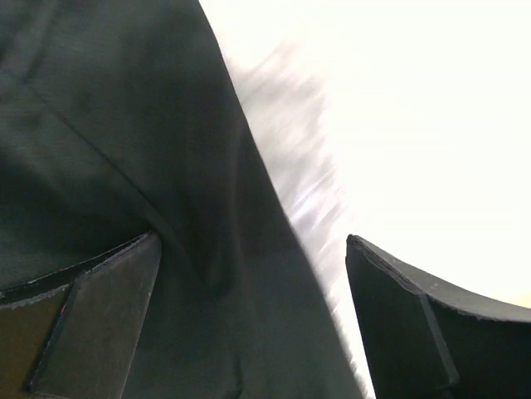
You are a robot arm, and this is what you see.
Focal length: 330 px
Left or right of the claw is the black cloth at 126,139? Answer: Left
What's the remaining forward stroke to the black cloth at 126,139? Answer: 2.3 centimeters
